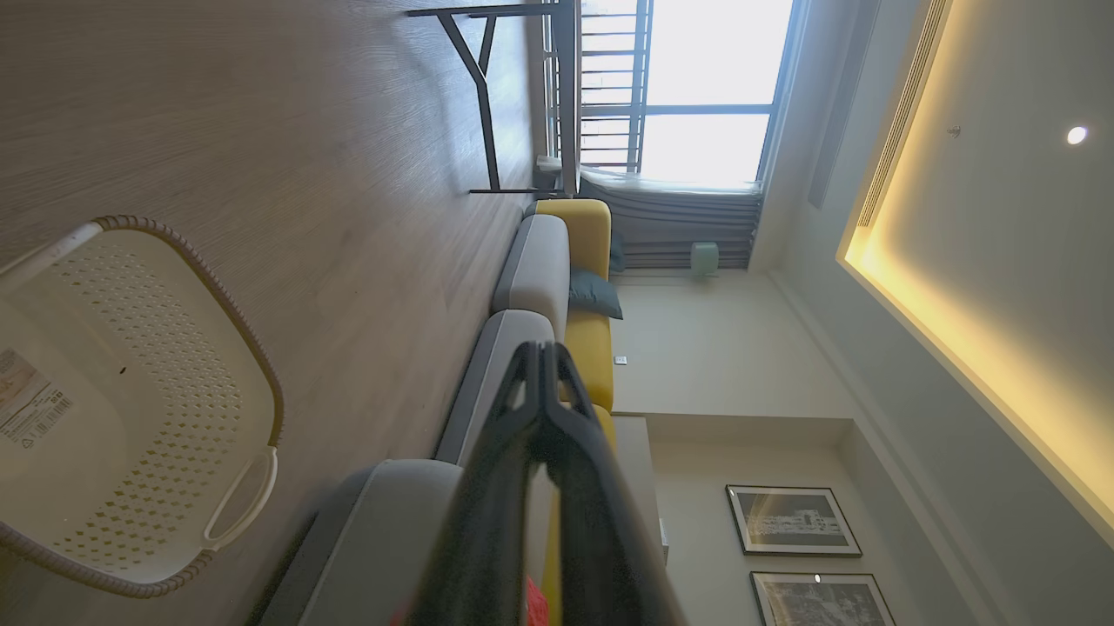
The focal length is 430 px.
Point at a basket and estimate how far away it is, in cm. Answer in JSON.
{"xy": [141, 396], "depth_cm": 45.7}
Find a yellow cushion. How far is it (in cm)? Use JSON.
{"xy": [586, 327], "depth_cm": 280.9}
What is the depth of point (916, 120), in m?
2.346
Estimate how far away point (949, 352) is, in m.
2.063
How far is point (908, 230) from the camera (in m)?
2.427
